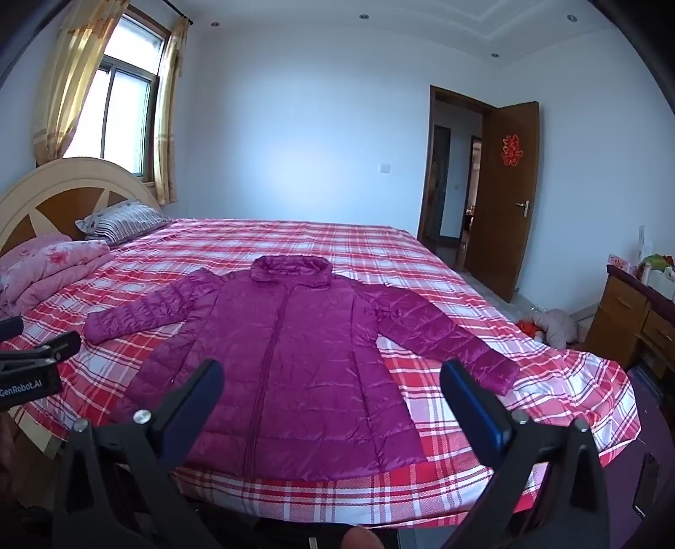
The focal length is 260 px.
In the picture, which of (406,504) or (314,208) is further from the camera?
(314,208)

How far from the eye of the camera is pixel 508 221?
1981 millimetres

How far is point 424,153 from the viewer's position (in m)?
2.219

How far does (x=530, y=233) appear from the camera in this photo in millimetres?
1805

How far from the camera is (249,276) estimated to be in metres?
0.687

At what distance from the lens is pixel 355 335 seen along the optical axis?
455 mm

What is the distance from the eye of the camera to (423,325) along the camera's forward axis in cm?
49.5

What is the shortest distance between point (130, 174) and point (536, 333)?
2.983m

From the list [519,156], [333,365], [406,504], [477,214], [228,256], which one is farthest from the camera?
[477,214]

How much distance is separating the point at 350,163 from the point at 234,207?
4.011 ft

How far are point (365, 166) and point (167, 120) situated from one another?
1.863 m

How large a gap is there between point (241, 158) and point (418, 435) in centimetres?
259.2

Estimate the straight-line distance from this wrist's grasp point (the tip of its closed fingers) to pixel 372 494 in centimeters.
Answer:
22.5

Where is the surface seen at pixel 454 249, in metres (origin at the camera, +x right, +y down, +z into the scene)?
(2.148, -0.675, 4.075)

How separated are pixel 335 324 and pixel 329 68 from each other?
2.600 m

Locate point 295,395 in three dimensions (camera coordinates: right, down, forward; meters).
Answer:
(-0.048, 0.148, 0.334)

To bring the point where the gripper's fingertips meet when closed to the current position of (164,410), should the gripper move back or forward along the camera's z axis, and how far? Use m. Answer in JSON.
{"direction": "back", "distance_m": 0.063}

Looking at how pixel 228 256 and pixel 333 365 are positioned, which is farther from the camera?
pixel 228 256

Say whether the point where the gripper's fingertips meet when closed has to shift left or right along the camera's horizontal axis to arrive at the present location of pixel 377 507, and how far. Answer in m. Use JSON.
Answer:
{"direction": "right", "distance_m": 0.052}

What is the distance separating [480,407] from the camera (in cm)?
7.3

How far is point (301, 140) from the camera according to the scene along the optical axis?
2164 mm

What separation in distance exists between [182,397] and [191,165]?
2.824 m

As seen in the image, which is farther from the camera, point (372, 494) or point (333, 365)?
point (333, 365)

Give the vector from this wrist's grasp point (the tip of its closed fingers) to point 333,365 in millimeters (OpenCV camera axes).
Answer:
(4, 83, 260)

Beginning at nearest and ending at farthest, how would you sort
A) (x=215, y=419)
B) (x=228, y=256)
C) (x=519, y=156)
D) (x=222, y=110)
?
(x=215, y=419) < (x=228, y=256) < (x=519, y=156) < (x=222, y=110)

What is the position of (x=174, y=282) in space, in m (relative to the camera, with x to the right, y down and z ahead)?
(-0.406, -0.015, 0.588)

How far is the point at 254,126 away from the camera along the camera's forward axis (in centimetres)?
207.1
